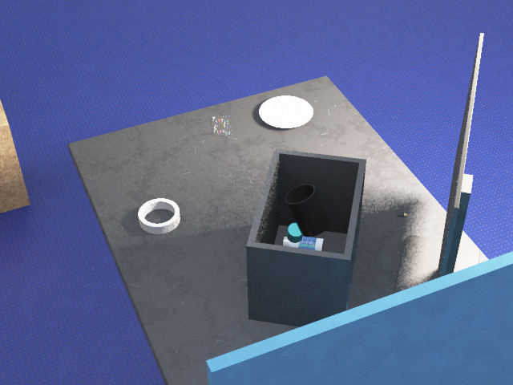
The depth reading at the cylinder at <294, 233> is 5.9 ft.
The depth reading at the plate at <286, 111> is 7.4 ft.
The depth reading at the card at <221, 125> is 7.2 ft.
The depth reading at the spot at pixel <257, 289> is 5.4 ft.
